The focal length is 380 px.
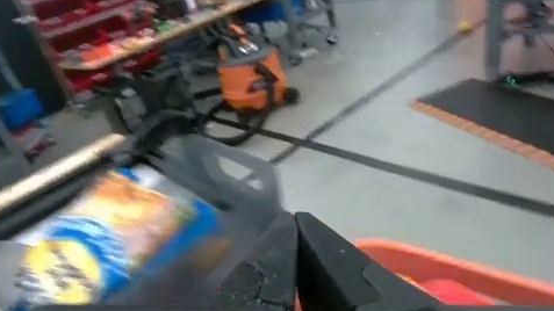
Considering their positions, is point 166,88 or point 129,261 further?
point 166,88

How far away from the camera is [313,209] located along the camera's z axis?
1.676 metres

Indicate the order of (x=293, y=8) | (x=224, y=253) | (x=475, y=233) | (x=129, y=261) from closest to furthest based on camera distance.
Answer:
(x=129, y=261), (x=224, y=253), (x=475, y=233), (x=293, y=8)

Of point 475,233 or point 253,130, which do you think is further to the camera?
point 253,130

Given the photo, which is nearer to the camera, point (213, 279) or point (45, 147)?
point (213, 279)

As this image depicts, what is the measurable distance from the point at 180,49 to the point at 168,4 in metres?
0.375

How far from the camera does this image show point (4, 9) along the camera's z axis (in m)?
3.215

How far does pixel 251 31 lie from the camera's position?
8.919 ft

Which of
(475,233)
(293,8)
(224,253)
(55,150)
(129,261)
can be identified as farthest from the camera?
(293,8)

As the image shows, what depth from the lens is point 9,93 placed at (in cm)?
327.0

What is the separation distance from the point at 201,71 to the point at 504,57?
233.2 centimetres

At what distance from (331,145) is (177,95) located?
1.322m

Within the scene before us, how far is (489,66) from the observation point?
228.2cm

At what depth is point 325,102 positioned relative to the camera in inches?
102.59

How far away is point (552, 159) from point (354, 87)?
1355mm

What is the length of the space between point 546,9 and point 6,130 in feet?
10.518

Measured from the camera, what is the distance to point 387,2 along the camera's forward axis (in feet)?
15.144

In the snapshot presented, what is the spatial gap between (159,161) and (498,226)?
129.6 centimetres

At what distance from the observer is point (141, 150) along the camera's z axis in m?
0.489

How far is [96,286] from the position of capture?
0.647 feet

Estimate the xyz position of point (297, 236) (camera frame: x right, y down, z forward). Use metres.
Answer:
(0.005, 0.019, 0.088)

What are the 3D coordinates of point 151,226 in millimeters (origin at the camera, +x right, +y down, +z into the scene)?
(-73, 42, 213)

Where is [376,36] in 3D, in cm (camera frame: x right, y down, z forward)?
(92.7, -111.5, 358.6)
